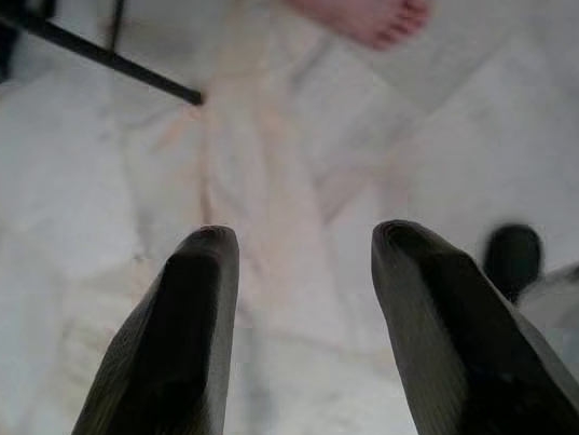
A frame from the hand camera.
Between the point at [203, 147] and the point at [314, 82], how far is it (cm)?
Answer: 21 centimeters
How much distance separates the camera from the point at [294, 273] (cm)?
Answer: 68 centimeters
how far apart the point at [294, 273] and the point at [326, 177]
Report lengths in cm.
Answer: 15 centimeters
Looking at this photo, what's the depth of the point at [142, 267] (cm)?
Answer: 77 centimeters
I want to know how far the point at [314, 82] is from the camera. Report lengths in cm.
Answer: 67 centimeters
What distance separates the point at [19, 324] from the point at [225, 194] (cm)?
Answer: 50 centimeters
